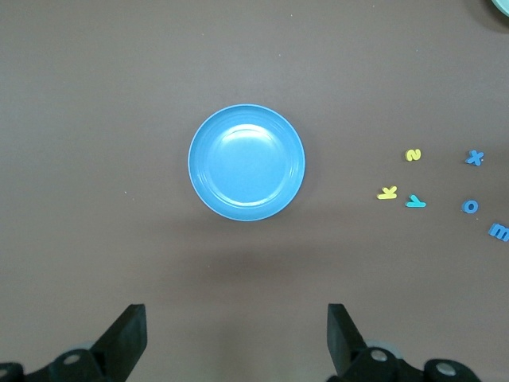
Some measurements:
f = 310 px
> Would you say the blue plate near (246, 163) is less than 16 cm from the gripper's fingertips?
No.
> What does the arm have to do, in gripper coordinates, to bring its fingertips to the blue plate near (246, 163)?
0.8 cm to the left, 8.3 cm up and 38.1 cm forward.
